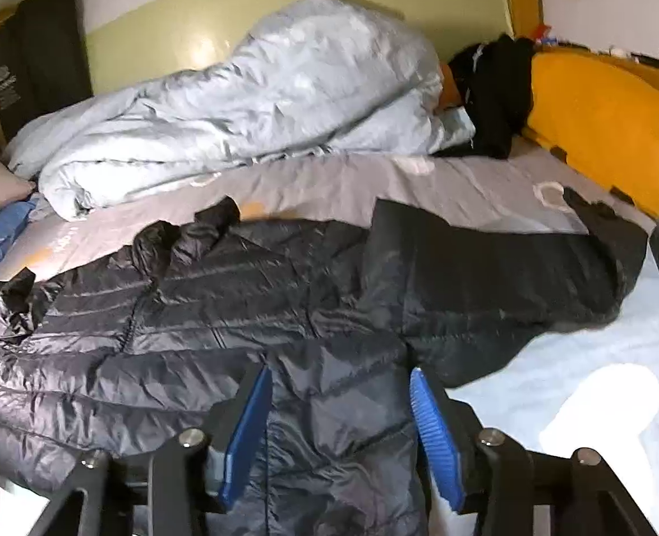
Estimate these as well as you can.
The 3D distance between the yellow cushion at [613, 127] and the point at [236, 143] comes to 714 mm.
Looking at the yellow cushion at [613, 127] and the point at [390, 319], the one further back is the yellow cushion at [613, 127].
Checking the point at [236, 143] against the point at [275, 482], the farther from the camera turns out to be the point at [236, 143].
